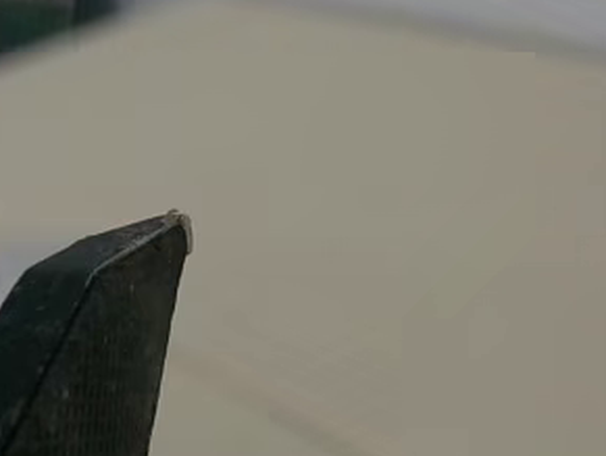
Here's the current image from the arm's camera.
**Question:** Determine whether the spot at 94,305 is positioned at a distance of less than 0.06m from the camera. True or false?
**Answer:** False.

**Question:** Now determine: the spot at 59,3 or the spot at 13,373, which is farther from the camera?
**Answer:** The spot at 59,3.

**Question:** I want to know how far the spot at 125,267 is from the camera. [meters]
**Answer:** 0.085m.

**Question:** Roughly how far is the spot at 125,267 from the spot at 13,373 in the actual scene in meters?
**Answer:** 0.019m.

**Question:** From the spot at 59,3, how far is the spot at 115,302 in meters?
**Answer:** 0.955m.

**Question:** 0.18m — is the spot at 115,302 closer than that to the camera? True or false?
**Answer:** True.

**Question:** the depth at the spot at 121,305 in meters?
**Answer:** 0.083m.

